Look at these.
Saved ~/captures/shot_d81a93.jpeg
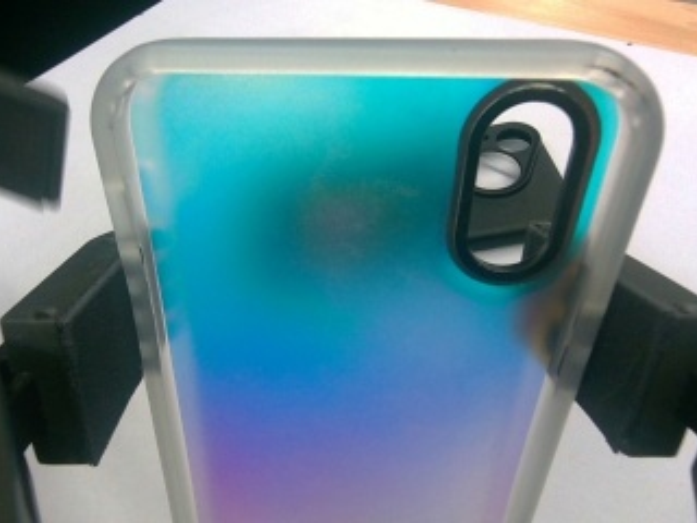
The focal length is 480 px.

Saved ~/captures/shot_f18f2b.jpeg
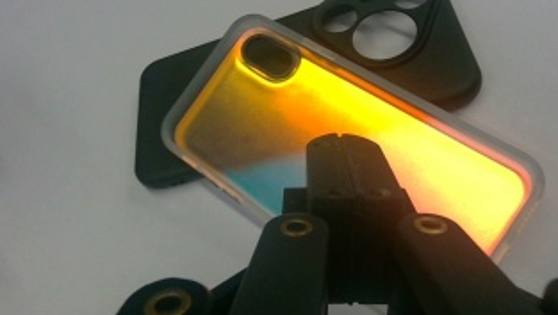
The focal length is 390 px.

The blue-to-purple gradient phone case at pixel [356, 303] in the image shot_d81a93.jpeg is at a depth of 7.1 centimeters.
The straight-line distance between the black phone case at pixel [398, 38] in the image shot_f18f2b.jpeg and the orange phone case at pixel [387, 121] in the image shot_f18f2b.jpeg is 4.8 centimeters.
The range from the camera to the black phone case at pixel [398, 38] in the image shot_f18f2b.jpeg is 18.5 centimeters.
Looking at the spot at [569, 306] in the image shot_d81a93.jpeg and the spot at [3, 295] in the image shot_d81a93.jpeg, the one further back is the spot at [3, 295] in the image shot_d81a93.jpeg.
